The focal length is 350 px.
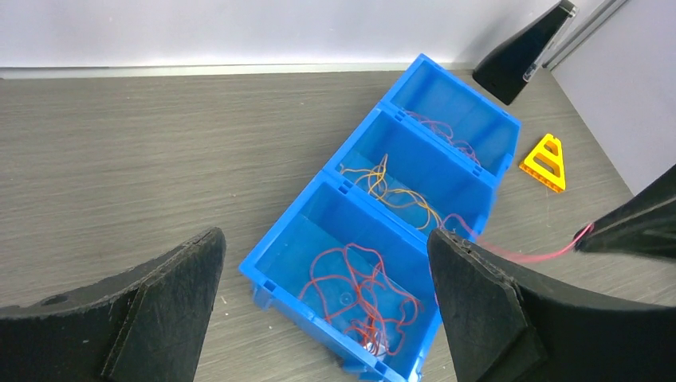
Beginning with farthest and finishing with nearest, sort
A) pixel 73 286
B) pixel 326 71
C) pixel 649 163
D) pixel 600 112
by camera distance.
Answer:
pixel 600 112 → pixel 649 163 → pixel 326 71 → pixel 73 286

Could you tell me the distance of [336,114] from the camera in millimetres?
612

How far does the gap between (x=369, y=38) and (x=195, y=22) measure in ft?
1.011

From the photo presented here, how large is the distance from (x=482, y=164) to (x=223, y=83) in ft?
1.600

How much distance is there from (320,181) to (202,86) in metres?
0.297

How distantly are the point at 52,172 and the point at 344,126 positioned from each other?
1.391ft

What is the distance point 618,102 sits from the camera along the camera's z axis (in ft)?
2.562

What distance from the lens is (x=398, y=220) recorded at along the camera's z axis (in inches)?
16.43

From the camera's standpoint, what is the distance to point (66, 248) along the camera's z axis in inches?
15.91

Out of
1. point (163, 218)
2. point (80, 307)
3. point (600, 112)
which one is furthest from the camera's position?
point (600, 112)

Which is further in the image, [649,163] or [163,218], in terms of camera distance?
[649,163]

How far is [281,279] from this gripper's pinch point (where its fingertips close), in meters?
0.326

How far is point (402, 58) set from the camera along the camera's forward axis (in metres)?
0.730

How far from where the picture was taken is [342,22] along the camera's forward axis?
602 millimetres

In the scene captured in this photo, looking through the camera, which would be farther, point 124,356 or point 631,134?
point 631,134

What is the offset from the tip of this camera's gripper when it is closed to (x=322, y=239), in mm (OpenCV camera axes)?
(-19, 51, 345)

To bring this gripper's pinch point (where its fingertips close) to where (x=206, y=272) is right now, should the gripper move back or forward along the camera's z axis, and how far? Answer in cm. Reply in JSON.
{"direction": "back", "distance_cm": 2.4}

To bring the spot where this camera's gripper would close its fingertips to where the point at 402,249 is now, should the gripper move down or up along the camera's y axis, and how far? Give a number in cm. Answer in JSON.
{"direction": "down", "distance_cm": 5.3}

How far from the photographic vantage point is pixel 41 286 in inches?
15.02

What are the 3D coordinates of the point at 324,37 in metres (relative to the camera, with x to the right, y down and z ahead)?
(-0.025, -0.278, 0.619)

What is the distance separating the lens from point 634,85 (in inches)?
29.45

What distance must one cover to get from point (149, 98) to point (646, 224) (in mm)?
598

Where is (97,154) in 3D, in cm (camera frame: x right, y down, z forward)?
(-32.7, -5.0, 46.4)

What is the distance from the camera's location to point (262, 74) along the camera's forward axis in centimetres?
60.7

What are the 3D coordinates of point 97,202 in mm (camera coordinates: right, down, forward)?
(-308, 14, 437)

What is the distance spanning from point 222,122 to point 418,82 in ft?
1.111
